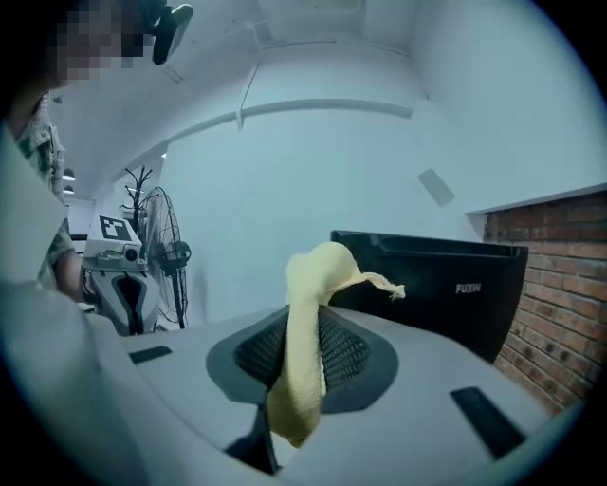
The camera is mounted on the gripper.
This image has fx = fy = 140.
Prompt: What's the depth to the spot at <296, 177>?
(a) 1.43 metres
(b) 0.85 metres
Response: b

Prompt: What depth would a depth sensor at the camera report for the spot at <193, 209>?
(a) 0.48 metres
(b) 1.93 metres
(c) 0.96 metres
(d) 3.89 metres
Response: c

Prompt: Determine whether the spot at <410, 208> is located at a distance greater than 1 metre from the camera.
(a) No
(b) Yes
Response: a

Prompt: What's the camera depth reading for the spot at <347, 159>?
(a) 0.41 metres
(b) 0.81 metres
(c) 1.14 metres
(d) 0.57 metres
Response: b

